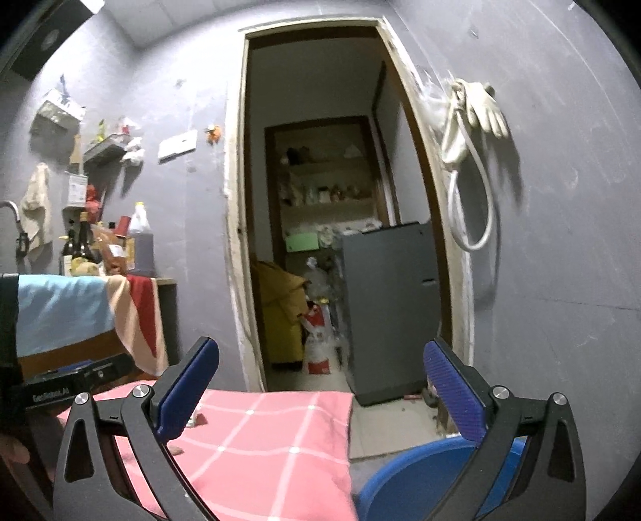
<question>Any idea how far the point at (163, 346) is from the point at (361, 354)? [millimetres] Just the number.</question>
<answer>826</answer>
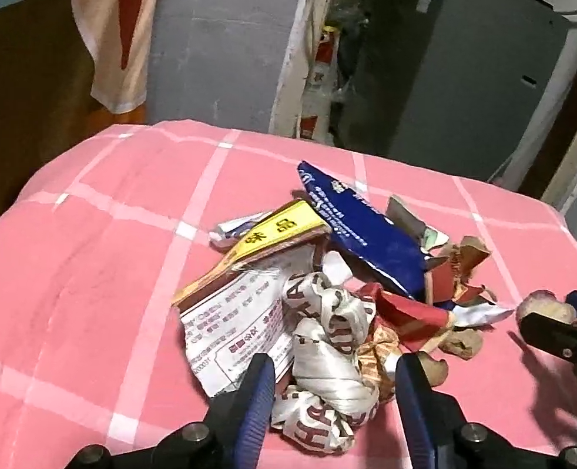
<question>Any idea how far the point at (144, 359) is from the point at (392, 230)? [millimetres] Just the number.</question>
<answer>150</answer>
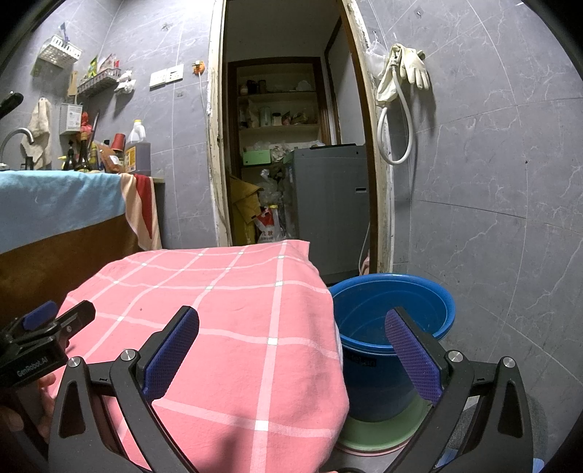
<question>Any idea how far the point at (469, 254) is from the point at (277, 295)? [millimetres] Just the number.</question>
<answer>671</answer>
